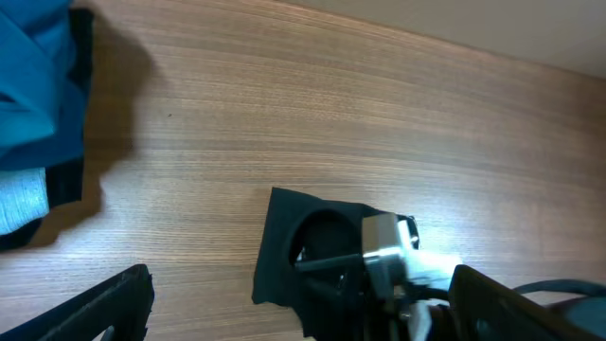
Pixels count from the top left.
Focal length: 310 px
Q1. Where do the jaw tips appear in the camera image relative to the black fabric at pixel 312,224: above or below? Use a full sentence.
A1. The jaw tips appear below the black fabric at pixel 312,224 in the camera image.

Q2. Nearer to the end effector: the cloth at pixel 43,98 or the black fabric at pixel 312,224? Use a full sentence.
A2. Weighing the black fabric at pixel 312,224 against the cloth at pixel 43,98, the one closer to the hand is the cloth.

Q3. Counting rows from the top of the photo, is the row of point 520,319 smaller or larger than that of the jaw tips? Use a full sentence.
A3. The row number is larger for point 520,319.

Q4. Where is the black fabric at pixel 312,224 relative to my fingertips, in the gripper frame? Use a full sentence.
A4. The fingertips will meet the black fabric at pixel 312,224 after a gripper-frame move of 0.012 m to the right, 0.174 m down and 0.270 m forward.

